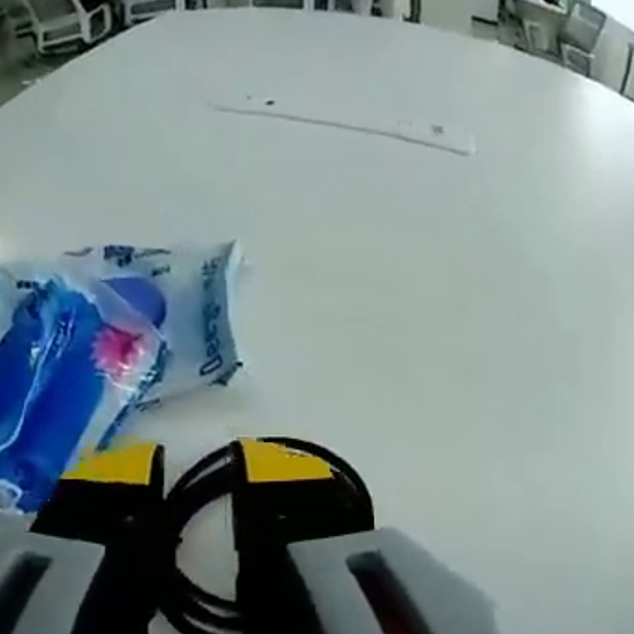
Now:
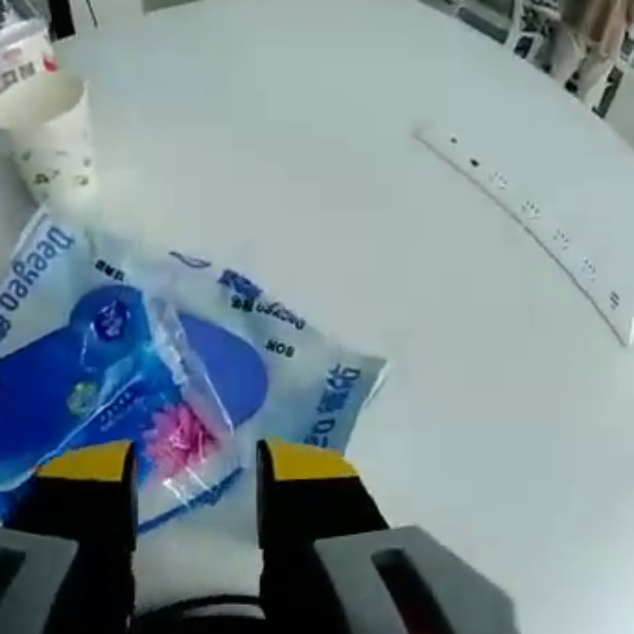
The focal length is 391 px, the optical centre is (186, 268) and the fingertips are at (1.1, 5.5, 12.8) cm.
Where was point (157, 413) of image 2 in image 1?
[94, 342]
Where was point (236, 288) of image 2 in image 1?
[116, 254]
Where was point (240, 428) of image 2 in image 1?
[160, 327]
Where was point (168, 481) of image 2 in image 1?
[118, 383]
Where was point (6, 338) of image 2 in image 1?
out of view
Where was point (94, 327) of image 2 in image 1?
[31, 315]
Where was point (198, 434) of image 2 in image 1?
[127, 340]
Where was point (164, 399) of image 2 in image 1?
[94, 330]
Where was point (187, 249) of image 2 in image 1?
[72, 247]
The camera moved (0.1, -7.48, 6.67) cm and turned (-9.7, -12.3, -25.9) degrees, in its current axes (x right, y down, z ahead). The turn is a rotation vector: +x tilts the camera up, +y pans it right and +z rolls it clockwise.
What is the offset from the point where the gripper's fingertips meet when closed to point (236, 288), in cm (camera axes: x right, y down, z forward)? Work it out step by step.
Same point in image 1: (116, 254)
Lens distortion: small
Corrected for the turn = (116, 254) rotated by (9.7, 12.3, 25.9) degrees = (226, 178)
Shift in y = 178 - 288 = -110 px
Pixels from centre = 178 - 268 = -90 px
Depth = (focal length × move down - pixels from centre × move ahead) / shift = (391 × (-7.48) - (-90) × 6.67) / (-110) = (-2924.68 - (-600.3)) / (-110) = -2324.38 / (-110) = 21.1 cm
Right of the camera = (x - centre x) × depth / focal length = (236 - 186) × 21.1 / 391 = 2.7 cm
Down from the camera = (y - centre y) × depth / focal length = (288 - 268) × 21.1 / 391 = 1.1 cm
From the fingertips = (right, down, depth) - fingertips = (2.7, 1.1, 21.1) - (1.1, 5.5, 12.8) = (1.6, -4.4, 8.3) cm
Between the fingers? no
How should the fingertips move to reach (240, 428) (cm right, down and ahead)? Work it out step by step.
Same point in image 1: (160, 327)
Lens distortion: small
Corrected for the turn = (160, 327) rotated by (9.7, 12.3, 25.9) degrees = (233, 264)
Shift in y = 264 - 428 = -164 px
Pixels from centre = 264 - 268 = -4 px
Depth = (focal length × move down - pixels from centre × move ahead) / shift = (391 × (-7.48) - (-4) × 6.67) / (-164) = (-2924.68 - (-26.68)) / (-164) = -2898 / (-164) = 17.7 cm
Right of the camera ≈ 2.6 cm
Down from the camera ≈ 7.7 cm
From the fingertips = (right, down, depth) - fingertips = (2.6, 7.7, 17.7) - (1.1, 5.5, 12.8) = (1.5, 2.2, 4.9) cm
Between the fingers? no
